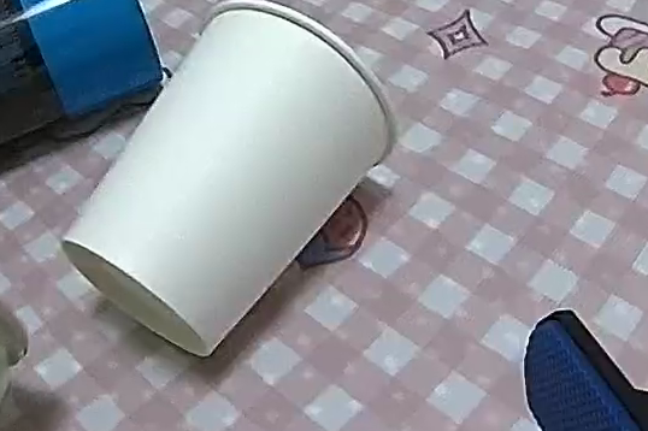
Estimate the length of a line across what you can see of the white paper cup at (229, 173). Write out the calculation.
True span ~ 5.9 cm
Edge pixels: (147, 112), (315, 238)
Span in pixels = sqrt((315 - 147)**2 + (238 - 112)**2) = 210 px
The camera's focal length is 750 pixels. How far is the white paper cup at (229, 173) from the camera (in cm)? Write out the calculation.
Distance from the camera = focal length * true span / span in pixels = 750 * 5.9 / 210 = 21.1 cm
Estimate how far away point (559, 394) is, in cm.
9.8
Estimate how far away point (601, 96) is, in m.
0.254
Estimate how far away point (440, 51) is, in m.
0.294
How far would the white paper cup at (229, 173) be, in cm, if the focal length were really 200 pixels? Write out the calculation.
Distance from the camera = focal length * true span / span in pixels = 200 * 5.9 / 210 = 5.6 cm
